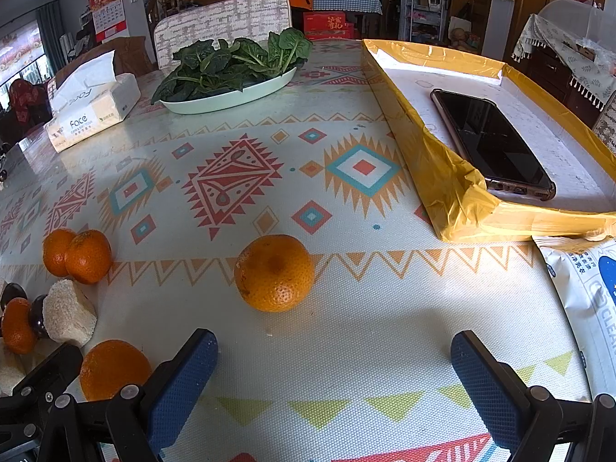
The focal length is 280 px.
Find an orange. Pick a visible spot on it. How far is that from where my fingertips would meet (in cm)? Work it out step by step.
Where the fingertips would meet: at (336, 328), depth ≈ 12.9 cm
Orange: at (273, 270), depth ≈ 10.1 cm
Ahead = object depth - fingertip depth = 10.1 - 12.9 = -2.8 cm
Right of the fingertips ≈ -2.3 cm
Down from the fingertips ≈ -2.9 cm
Total distance = sqrt(ahead^2 + right^2 + down^2) = sqrt((-2.8)^2 + (-2.3)^2 + (-2.9)^2) = 4.6 cm
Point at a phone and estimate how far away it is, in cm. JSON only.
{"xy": [486, 138], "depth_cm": 19.1}
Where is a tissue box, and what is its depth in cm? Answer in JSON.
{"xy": [118, 97], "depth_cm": 24.3}
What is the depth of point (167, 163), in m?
0.195
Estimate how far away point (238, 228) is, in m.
0.151
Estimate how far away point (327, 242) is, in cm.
14.5
